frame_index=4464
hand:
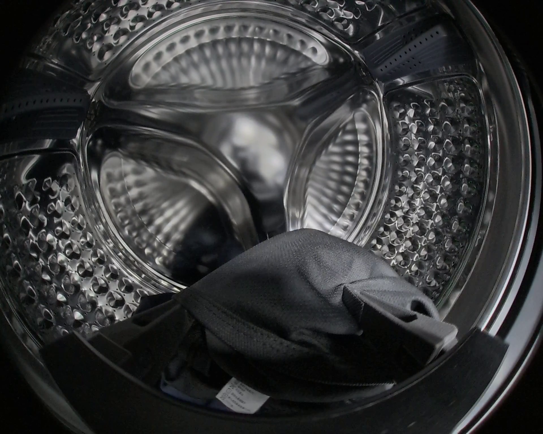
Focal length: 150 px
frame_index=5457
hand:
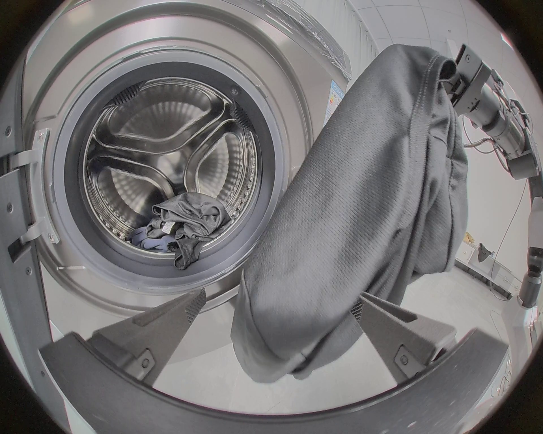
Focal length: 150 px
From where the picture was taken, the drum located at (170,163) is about 35.0 cm away.
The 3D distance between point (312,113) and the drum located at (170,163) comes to 38.1 cm.
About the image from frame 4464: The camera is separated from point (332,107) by 16.1 cm.
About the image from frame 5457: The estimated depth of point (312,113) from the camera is 22.7 cm.
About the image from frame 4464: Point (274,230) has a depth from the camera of 17.6 cm.
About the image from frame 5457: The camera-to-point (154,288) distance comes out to 17.0 cm.
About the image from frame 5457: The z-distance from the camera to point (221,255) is 25.9 cm.
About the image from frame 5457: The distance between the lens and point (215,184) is 43.6 cm.
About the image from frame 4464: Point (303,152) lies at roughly 17.9 cm from the camera.
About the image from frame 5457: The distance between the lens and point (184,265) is 22.1 cm.
